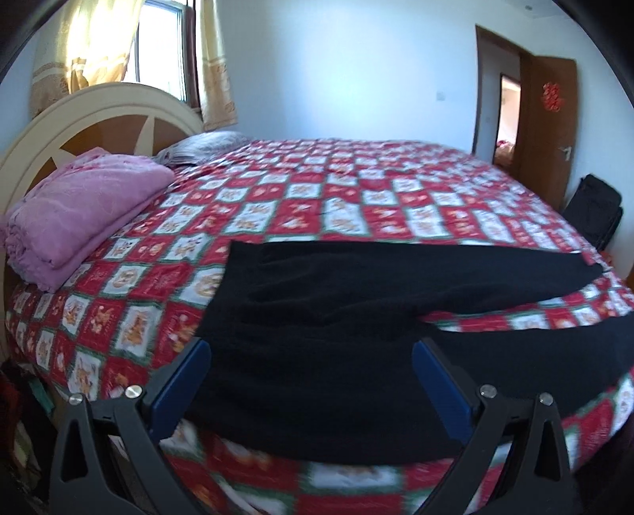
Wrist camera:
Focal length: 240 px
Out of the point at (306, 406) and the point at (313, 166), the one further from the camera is the point at (313, 166).
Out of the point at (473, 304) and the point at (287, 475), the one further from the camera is the point at (473, 304).
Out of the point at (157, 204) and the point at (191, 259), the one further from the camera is the point at (157, 204).
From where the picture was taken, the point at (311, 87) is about 1802 mm away.
